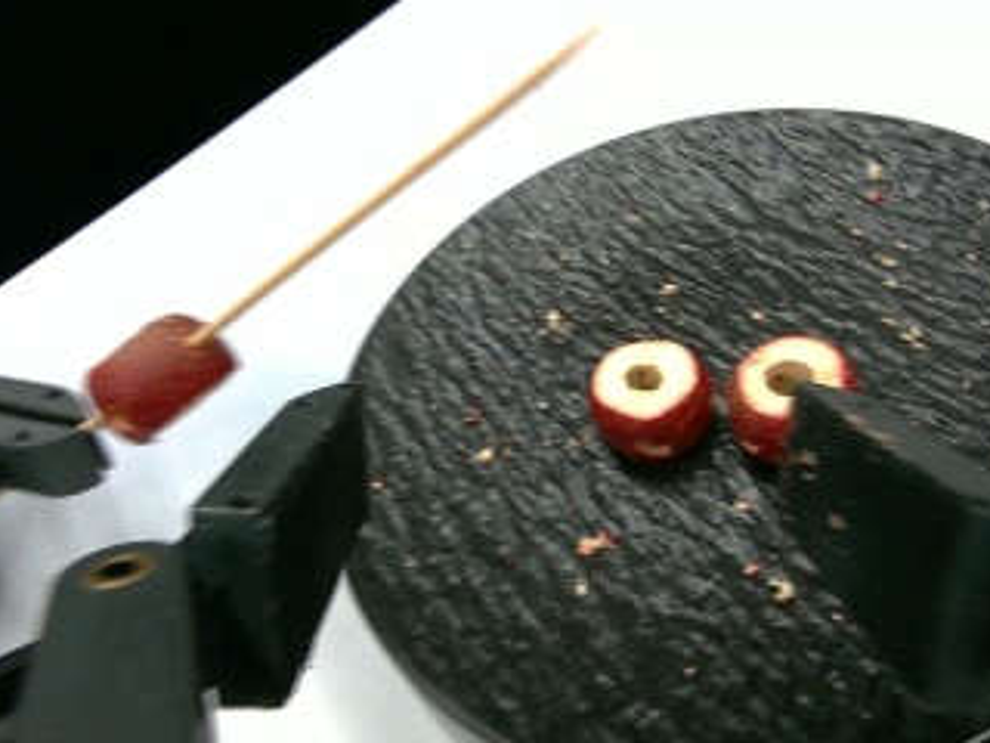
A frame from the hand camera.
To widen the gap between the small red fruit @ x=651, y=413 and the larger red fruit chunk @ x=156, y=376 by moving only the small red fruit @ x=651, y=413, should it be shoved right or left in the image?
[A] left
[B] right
[B]

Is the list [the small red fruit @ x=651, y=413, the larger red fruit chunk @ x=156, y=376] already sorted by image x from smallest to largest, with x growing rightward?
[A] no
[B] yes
[A]

